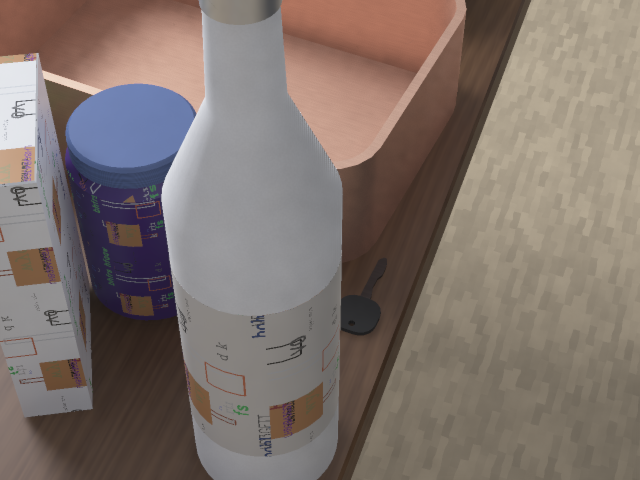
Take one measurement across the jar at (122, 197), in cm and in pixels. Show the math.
True size ≈ 13.2 cm
Opposite edges: (112, 310), (134, 84)
Size in pixels = sqrt((134 - 112)^2 + (310 - 84)^2) = 227 px
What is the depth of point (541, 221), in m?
1.726
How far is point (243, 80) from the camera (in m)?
0.436
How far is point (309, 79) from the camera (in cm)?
83.1
